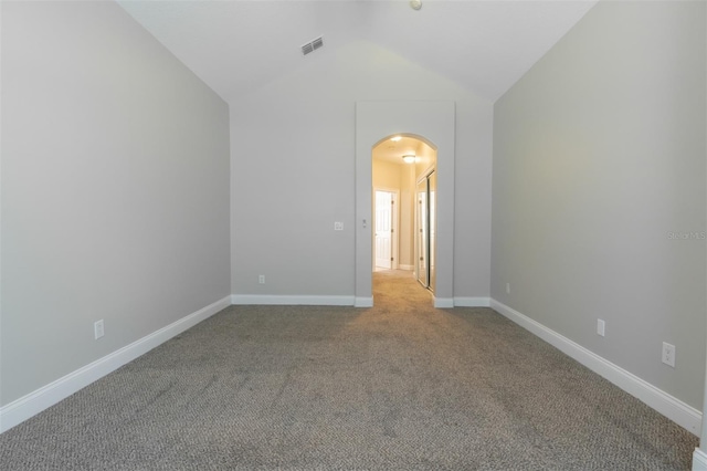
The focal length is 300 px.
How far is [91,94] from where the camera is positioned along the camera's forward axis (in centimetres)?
194

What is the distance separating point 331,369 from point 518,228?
2.38m

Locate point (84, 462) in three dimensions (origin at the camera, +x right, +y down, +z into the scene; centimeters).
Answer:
(-113, 96, 126)

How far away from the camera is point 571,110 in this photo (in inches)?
91.6

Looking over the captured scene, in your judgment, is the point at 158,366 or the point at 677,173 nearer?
the point at 677,173

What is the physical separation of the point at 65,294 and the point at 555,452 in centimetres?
272

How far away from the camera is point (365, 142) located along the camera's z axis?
380 centimetres

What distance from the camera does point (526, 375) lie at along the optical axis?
203 centimetres

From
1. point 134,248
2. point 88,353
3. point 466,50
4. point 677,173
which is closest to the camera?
point 677,173

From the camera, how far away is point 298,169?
12.8 feet

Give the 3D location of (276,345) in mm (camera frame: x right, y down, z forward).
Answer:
(-661, 946, 2564)

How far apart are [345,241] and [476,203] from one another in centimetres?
176

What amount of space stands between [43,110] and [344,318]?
9.34ft

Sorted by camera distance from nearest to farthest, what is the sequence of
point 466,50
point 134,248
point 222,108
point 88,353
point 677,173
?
point 677,173
point 88,353
point 134,248
point 466,50
point 222,108

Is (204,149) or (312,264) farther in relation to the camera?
(312,264)

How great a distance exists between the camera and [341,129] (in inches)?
153

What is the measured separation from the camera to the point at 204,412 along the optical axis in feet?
5.25

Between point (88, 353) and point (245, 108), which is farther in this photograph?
point (245, 108)

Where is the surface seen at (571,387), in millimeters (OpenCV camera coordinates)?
(1367, 952, 1867)

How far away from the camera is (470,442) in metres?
1.37

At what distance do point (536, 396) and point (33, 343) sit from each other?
2.84 m

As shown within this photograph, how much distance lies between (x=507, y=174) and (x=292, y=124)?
2703mm

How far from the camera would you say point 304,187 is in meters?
3.92
